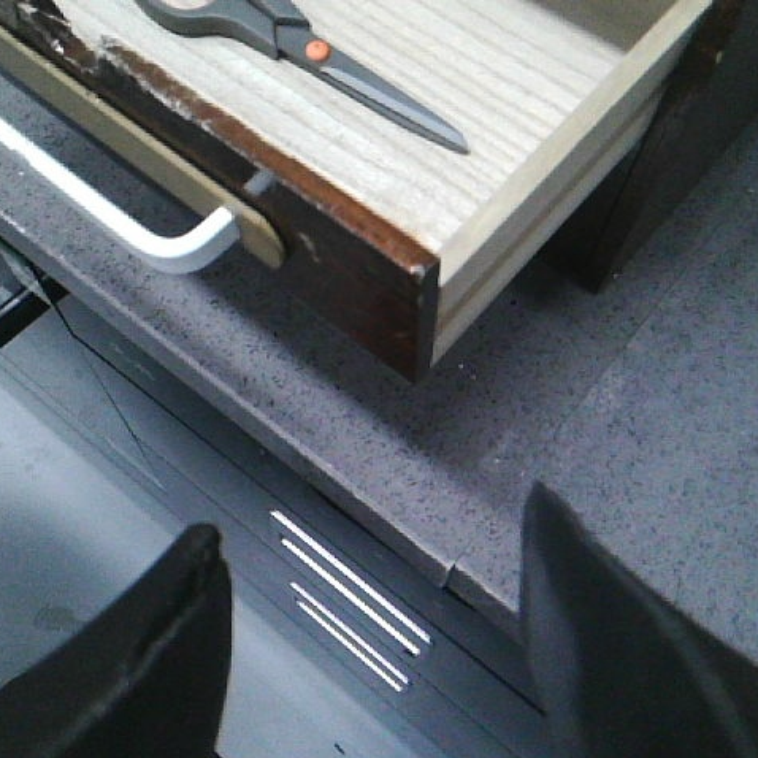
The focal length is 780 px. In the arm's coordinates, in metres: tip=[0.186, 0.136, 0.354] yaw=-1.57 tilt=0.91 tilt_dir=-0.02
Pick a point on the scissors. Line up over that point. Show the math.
Scissors: at (271, 27)
Spot straight below the gripper: (371, 749)
Offset right in the image ~ -0.040 m
Offset up in the image ~ 0.270 m
Image right, in the arm's axes = (cos(yaw), sin(yaw)) = (cos(-1.57), sin(-1.57)) = (0.001, -1.000)
Image up, in the arm's axes = (-sin(yaw), cos(yaw)) = (1.000, 0.001)
Move = offset right * image right + offset up * image up = -0.040 * (0.001, -1.000) + 0.270 * (1.000, 0.001) = (0.270, 0.040) m
New position = tip + move = (0.186, 0.136) + (0.270, 0.040) = (0.456, 0.176) m
Distance to move = sqrt(0.270**2 + 0.040**2) = 0.273 m
Lined up to begin with (within 0.02 m)? 0.273 >= 0.02, so no
